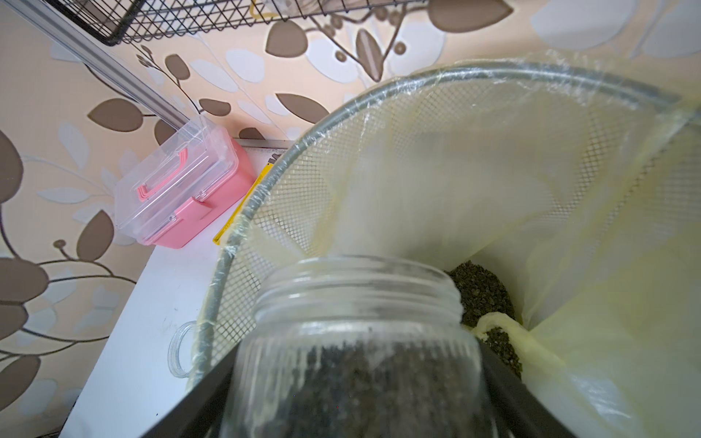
For this image, is the spot at [305, 46] less than 17 centimeters away from the camera? Answer: no
Is the spot at [81, 271] nearer to the point the photo was taken from than the spot at [563, 152]? Answer: no
Is the spot at [83, 305] nearer than 100 centimeters to the camera or not? Answer: yes
Work out how far the spot at [118, 124] is from the camera's viewpoint. (Unit: cm) Answer: 59.0 centimeters
